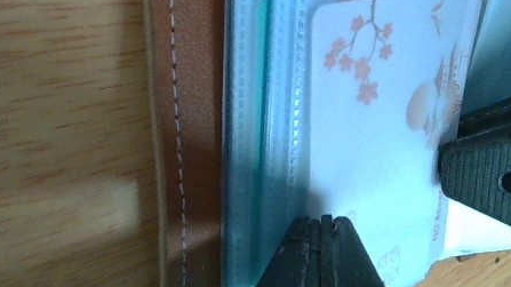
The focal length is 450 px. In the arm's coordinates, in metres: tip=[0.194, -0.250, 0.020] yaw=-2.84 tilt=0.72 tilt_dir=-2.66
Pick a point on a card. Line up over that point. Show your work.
Card: pixel (388, 63)
Going straight down, the gripper lands at: (283, 212)
Error right in the picture: about 0.020 m
Error up in the picture: about 0.036 m
Picture right, in the arm's axes = (cos(yaw), sin(yaw)) = (cos(-2.84), sin(-2.84)) = (-0.955, -0.297)
Picture up, in the arm's axes = (-sin(yaw), cos(yaw)) = (0.297, -0.955)
Move = error right * picture right + error up * picture up = 0.020 * (-0.955, -0.297) + 0.036 * (0.297, -0.955) = (-0.008, -0.040) m
Goal = tip + move = (0.194, -0.250) + (-0.008, -0.040) = (0.186, -0.290) m
Distance to move = sqrt((-0.008)^2 + (-0.040)^2) = 0.041 m
Already lined up (within 0.02 m)? 0.041 >= 0.02, so no
